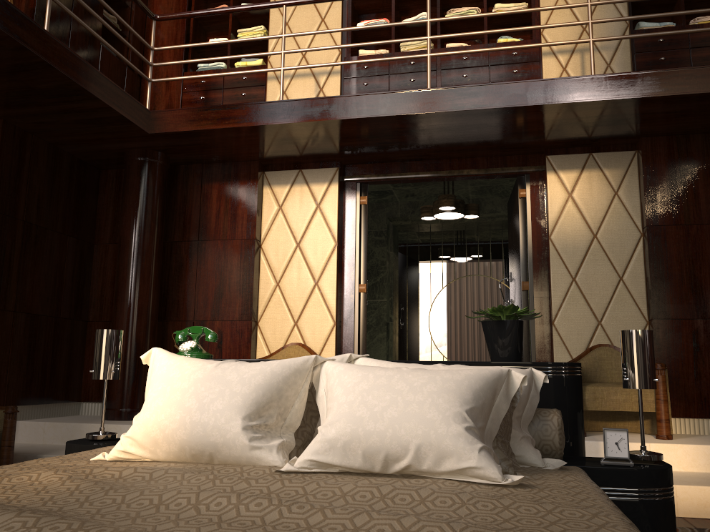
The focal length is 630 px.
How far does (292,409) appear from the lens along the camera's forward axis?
5.38ft

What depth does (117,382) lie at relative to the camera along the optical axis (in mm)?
4340

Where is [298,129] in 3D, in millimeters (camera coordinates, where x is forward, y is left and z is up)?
(4188, 376, 905)

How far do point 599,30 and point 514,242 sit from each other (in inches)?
63.7

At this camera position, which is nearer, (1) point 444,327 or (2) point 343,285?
(2) point 343,285

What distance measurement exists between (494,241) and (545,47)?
2205 millimetres

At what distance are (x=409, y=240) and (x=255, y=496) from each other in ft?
18.1

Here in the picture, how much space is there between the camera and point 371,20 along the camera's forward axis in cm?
510

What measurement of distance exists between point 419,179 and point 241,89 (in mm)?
1642

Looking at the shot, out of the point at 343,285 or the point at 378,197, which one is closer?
the point at 343,285

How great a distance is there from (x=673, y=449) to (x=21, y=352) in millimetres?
3987

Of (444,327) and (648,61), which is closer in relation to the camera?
(648,61)

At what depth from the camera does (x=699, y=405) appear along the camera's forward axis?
3908 mm

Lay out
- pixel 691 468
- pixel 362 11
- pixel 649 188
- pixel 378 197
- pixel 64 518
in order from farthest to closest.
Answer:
1. pixel 378 197
2. pixel 362 11
3. pixel 649 188
4. pixel 691 468
5. pixel 64 518

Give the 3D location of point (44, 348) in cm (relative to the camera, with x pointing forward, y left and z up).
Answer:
(441, 216, -57)

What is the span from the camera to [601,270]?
425 cm

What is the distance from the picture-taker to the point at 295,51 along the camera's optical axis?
13.8ft

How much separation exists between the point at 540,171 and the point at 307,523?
13.2 feet

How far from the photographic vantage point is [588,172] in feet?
14.3

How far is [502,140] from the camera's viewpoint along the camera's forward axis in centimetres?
434

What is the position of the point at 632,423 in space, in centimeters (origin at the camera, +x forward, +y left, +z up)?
(393, -172, -98)

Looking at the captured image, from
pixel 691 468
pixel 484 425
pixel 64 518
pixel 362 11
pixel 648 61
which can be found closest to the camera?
pixel 64 518

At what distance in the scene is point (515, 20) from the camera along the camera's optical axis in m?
4.92
